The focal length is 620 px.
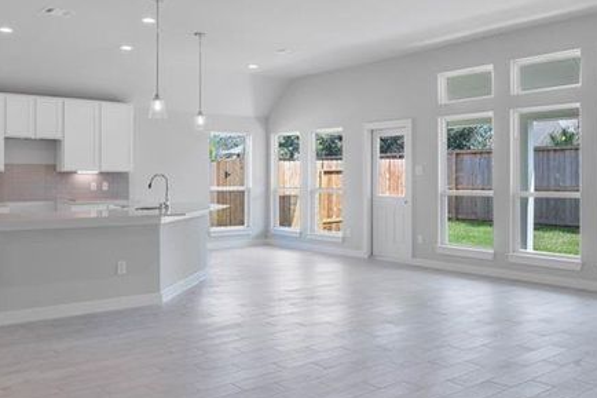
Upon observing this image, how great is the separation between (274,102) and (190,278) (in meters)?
5.04

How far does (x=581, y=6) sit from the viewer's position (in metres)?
6.20

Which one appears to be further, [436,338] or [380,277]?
[380,277]

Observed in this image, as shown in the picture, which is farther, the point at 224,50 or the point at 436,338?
the point at 224,50

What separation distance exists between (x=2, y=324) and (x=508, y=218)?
5.51m

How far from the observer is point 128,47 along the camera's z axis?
26.5 feet

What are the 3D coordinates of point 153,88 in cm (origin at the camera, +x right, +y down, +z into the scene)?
(-228, -175, 979)

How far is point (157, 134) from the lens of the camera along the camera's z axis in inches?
402

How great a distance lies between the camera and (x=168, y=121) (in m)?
10.3

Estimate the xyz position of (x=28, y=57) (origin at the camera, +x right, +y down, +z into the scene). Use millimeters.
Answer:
(-3563, -1883, 8246)

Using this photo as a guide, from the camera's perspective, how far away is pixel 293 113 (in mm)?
10826

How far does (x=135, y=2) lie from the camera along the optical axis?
20.0 ft

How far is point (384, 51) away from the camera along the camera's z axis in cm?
858

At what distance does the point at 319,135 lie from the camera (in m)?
10.6

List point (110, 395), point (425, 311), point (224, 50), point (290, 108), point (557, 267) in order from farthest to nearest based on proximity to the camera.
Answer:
point (290, 108)
point (224, 50)
point (557, 267)
point (425, 311)
point (110, 395)

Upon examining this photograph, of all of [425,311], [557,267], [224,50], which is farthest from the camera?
[224,50]

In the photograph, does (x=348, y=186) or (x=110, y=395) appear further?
(x=348, y=186)

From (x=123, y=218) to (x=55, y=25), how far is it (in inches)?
112

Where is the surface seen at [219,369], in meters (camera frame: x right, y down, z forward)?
(-0.50, 1.08, 3.98)

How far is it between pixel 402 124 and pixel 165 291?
14.4 feet

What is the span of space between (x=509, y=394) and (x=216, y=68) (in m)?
7.28

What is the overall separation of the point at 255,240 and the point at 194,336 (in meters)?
6.51

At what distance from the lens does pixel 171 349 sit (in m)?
4.46
